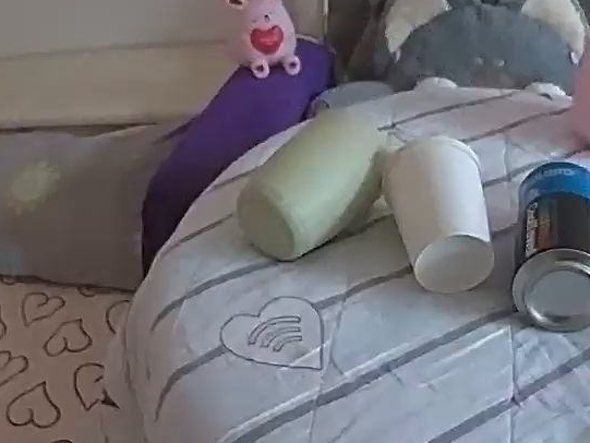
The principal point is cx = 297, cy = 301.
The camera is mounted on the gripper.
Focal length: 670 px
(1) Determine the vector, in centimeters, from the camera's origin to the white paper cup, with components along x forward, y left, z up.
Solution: [43.4, -9.5, 6.9]
